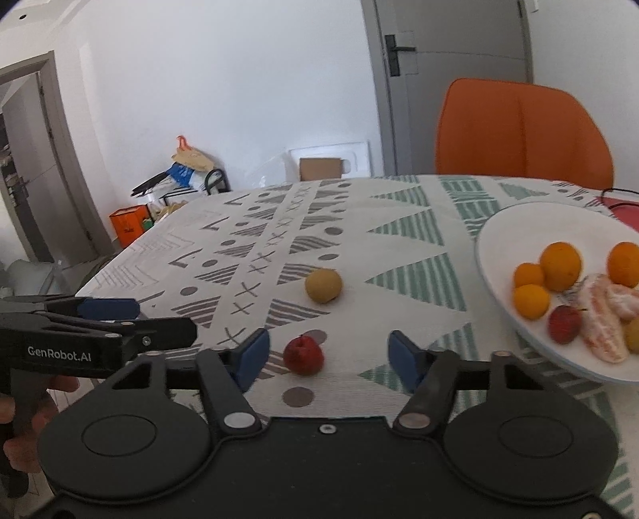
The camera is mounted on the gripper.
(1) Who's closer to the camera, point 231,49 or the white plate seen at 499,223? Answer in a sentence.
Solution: Between point 231,49 and the white plate seen at 499,223, the lens is nearest to the white plate seen at 499,223.
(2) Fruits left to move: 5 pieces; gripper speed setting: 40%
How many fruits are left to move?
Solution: 5 pieces
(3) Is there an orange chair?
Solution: Yes, there is an orange chair.
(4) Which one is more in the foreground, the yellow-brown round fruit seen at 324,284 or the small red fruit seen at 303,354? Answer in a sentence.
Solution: Comparing the yellow-brown round fruit seen at 324,284 and the small red fruit seen at 303,354, the smaller distance from the camera belongs to the small red fruit.
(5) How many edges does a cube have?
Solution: 12 edges
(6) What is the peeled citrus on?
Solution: The peeled citrus is on the white plate.
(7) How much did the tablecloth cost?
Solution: Can't tell from the photo.
